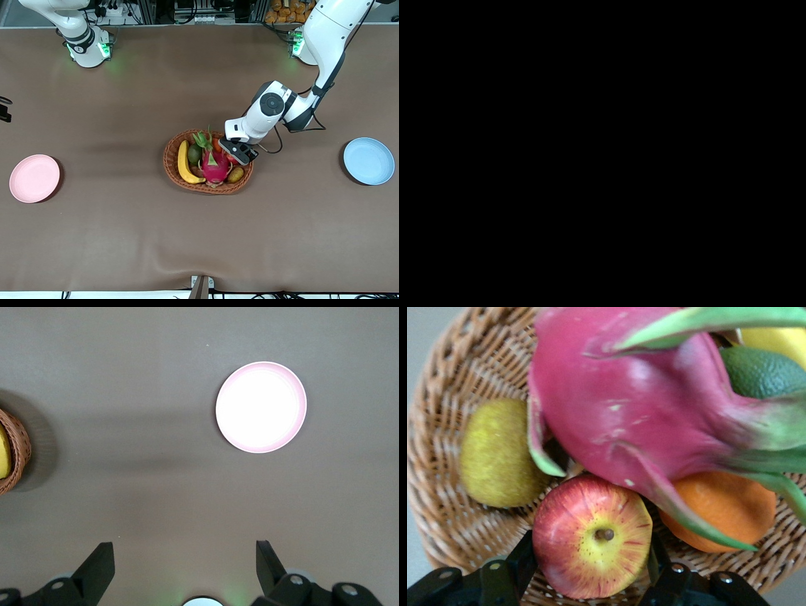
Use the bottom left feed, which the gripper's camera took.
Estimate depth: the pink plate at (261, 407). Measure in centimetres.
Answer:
53.2 centimetres
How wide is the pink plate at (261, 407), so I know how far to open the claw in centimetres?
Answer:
19.8 centimetres
